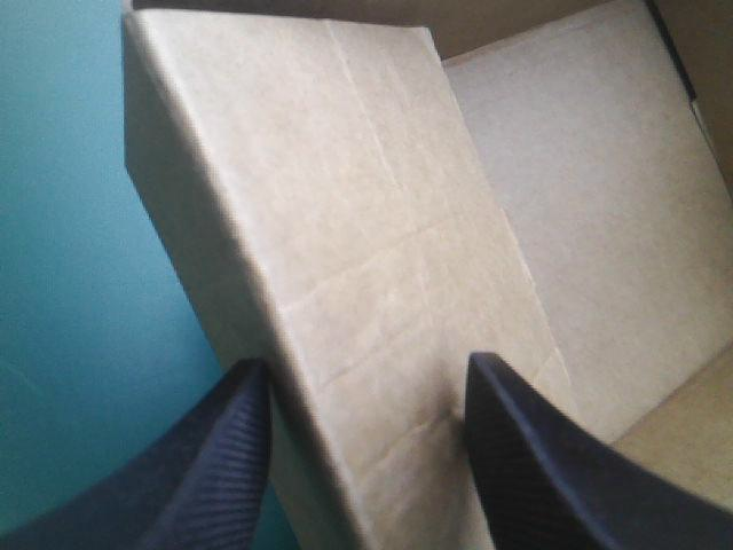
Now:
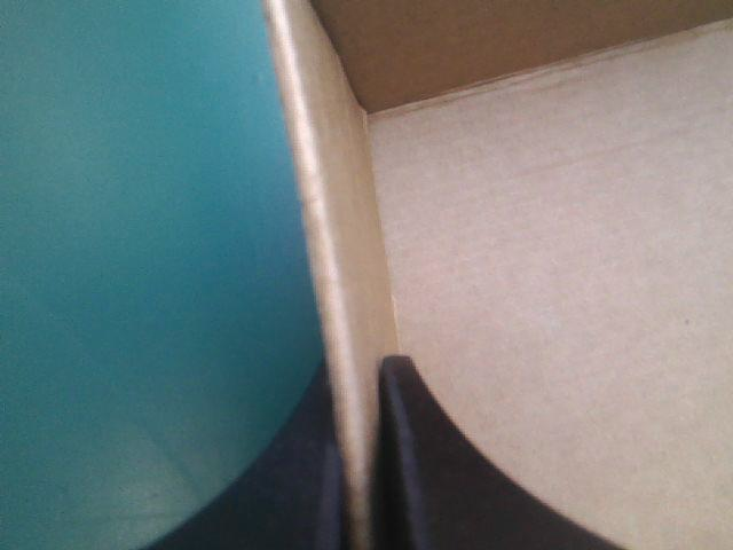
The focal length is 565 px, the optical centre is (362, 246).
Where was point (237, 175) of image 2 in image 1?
[36, 222]
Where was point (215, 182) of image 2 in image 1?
[22, 227]
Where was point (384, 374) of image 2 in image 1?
on the gripper
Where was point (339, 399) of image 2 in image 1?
moved
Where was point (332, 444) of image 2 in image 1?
on the gripper
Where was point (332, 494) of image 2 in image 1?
on the gripper
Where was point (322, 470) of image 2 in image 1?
on the gripper
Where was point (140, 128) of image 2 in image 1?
out of view
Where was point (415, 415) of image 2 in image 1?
on the gripper
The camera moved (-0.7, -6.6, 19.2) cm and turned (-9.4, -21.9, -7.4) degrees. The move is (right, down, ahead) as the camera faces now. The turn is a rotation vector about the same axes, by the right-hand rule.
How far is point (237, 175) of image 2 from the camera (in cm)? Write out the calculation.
In image 1: (36, 222)
Lens distortion: small
With the camera's turn undone = (36, 222) rotated by (9.4, 21.9, 7.4) degrees = (288, 111)
Parallax in y = 111 - 175 = -64 px
Pixels from centre = 111 - 246 = -135 px
Depth = (focal length * move down - pixels from centre * move ahead) / parallax = (565 * (-6.6) - (-135) * 19.2) / (-64) = (-3729 - (-2592)) / (-64) = -1137 / (-64) = 17.8 cm
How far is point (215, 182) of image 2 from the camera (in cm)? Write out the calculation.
In image 1: (22, 227)
Lens distortion: small
With the camera's turn undone = (22, 227) rotated by (9.4, 21.9, 7.4) degrees = (277, 115)
Parallax in y = 115 - 182 = -67 px
Pixels from centre = 115 - 246 = -131 px
Depth = (focal length * move down - pixels from centre * move ahead) / parallax = (565 * (-6.6) - (-131) * 19.2) / (-67) = (-3729 - (-2515.2)) / (-67) = -1213.8 / (-67) = 18.1 cm
